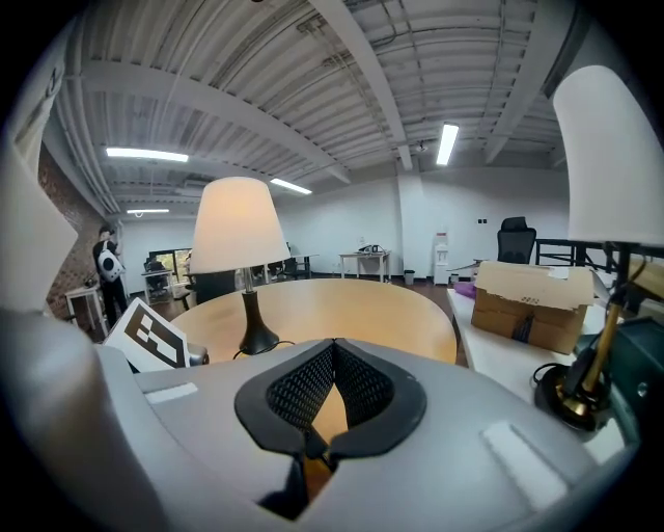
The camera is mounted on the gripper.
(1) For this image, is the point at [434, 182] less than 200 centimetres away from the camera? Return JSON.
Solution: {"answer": false}
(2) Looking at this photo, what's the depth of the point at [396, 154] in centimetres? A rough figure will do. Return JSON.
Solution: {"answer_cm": 312}
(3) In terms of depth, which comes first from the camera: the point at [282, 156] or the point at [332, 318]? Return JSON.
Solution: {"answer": "point at [332, 318]"}
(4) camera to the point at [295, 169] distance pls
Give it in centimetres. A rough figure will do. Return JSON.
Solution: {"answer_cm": 375}
